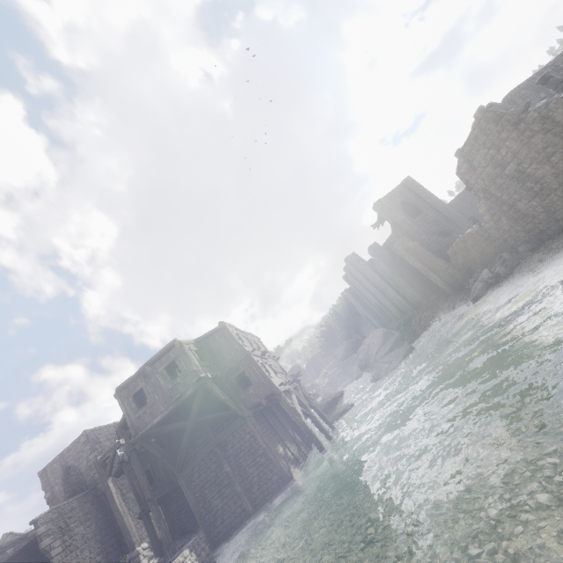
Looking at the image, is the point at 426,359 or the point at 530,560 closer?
the point at 530,560

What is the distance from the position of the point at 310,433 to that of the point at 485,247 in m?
17.5

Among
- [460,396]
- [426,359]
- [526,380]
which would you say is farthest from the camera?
[426,359]

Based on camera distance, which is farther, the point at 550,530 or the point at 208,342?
the point at 208,342

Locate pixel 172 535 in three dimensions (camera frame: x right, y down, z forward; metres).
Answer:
(-7.44, 17.38, 19.28)

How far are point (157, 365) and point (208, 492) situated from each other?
7.45m

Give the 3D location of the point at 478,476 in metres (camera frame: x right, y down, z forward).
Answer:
(4.15, 4.10, 5.92)

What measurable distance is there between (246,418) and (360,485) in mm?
8138

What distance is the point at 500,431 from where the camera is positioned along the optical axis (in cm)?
669

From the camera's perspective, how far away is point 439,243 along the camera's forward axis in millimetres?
28453

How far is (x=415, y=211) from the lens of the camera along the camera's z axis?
3859cm

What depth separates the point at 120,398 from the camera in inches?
632

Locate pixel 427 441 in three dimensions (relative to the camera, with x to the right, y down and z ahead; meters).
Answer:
(4.70, 5.12, 9.03)

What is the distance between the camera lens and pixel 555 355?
7594mm

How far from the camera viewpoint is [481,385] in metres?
9.63

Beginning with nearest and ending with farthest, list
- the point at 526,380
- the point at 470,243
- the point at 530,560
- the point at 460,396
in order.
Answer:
1. the point at 530,560
2. the point at 526,380
3. the point at 460,396
4. the point at 470,243

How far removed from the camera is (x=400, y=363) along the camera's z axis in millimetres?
25250

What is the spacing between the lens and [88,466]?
2466cm

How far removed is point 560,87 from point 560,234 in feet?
23.4

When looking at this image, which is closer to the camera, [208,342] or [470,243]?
[208,342]

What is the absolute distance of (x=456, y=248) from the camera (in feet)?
73.5

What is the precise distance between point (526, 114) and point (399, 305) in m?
30.0

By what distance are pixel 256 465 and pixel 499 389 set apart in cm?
1258
